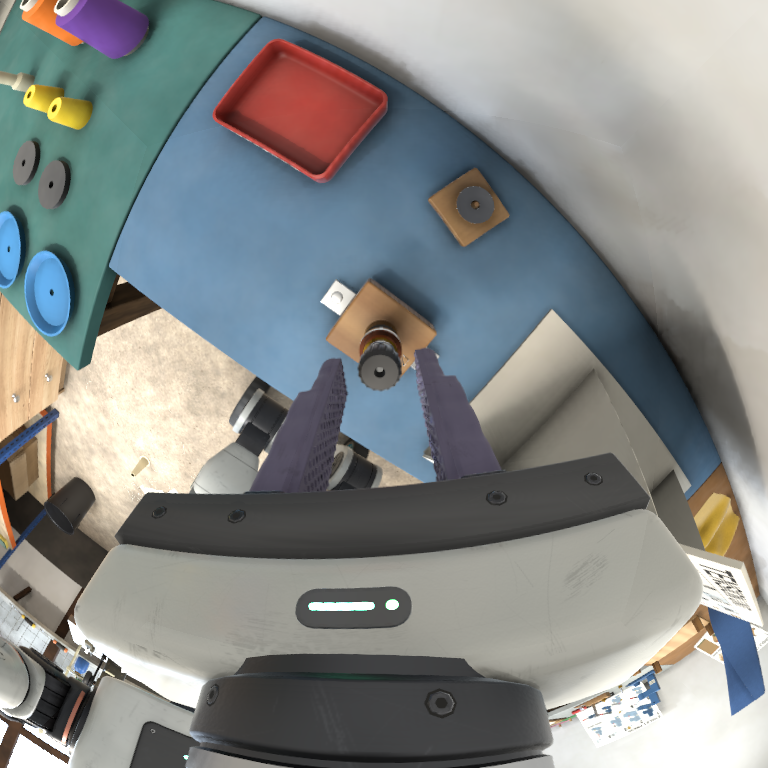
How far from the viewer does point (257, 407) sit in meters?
0.748

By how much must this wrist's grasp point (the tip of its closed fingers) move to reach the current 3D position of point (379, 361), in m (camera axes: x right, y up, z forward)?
(0.000, 0.006, -0.004)

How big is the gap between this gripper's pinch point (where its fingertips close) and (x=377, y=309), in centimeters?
8.1

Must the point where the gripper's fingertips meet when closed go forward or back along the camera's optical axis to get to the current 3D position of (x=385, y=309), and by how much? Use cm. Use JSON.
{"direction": "forward", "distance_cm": 6.2}

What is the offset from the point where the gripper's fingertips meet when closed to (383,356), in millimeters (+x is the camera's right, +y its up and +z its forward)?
(2, 9, -5)

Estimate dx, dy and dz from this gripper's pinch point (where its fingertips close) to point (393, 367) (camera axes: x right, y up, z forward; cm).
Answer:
(0.8, 0.3, -0.3)

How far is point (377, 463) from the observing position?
1.331 meters

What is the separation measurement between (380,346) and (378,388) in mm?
25

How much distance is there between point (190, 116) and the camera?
0.723ft

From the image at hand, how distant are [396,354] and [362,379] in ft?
0.084

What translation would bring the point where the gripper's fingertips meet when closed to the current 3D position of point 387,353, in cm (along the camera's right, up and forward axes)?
(0.4, 1.1, -0.4)

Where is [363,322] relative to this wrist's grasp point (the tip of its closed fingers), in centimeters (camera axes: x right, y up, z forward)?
(-1.4, 4.2, 6.6)

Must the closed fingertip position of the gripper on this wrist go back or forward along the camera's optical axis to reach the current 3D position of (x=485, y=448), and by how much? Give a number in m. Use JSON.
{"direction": "back", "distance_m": 0.104}

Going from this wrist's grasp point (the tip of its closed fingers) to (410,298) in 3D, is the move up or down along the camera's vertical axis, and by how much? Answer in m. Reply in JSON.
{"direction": "up", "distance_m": 0.066}

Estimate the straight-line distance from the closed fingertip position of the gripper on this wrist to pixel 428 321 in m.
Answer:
0.110

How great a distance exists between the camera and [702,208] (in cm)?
10.9

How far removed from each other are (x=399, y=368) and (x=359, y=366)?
0.078 ft

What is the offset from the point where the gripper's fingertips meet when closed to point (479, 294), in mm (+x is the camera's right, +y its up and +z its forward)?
(86, 71, 84)

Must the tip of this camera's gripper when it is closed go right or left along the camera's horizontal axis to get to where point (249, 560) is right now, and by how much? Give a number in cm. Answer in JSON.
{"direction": "left", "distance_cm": 2.4}

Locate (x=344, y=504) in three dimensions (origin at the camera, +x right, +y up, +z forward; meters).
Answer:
(-0.009, -0.027, 0.074)
